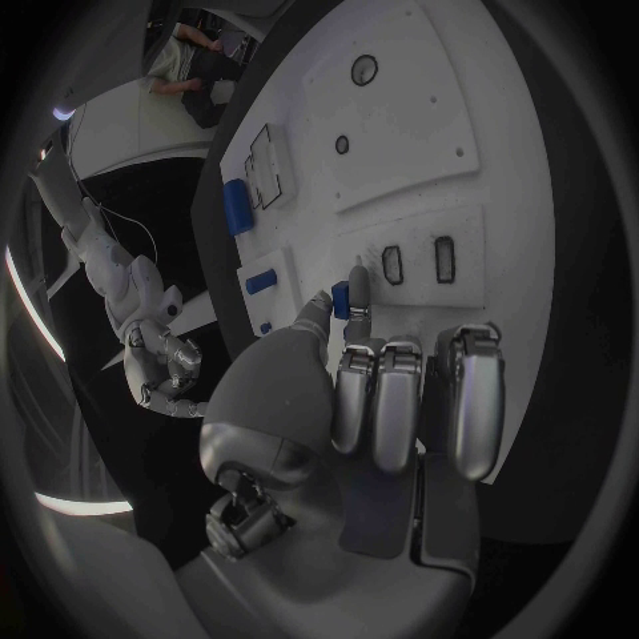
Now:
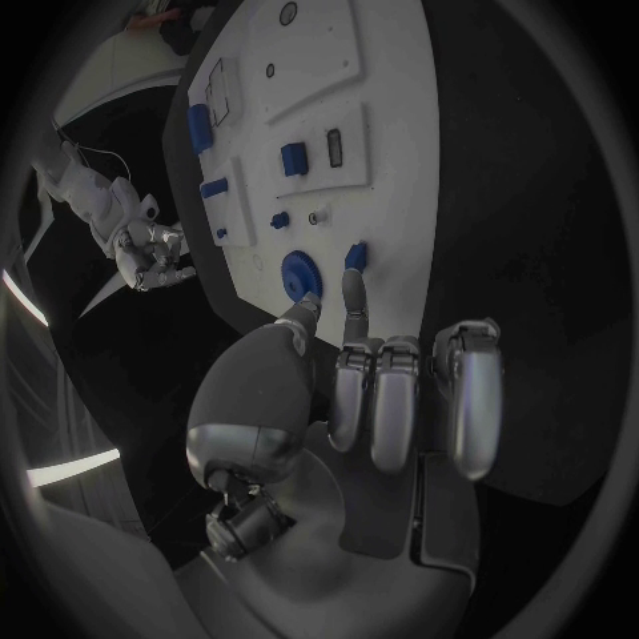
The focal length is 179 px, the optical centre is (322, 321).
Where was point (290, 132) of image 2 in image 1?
[377, 230]
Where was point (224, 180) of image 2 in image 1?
[272, 272]
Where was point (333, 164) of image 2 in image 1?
[441, 279]
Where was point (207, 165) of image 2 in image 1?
[245, 250]
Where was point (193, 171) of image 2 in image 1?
[228, 253]
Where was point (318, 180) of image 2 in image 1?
[417, 295]
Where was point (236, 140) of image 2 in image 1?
[287, 227]
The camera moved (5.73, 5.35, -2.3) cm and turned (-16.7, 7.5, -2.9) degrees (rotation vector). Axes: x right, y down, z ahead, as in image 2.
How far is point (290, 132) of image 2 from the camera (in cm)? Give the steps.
Match in image 1: (377, 230)
Lens distortion: too large to triangulate
Estimated depth ≈ 12.7 cm
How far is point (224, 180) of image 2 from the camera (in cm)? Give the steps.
Match in image 1: (272, 272)
Lens distortion: too large to triangulate
Estimated depth ≈ 20.4 cm
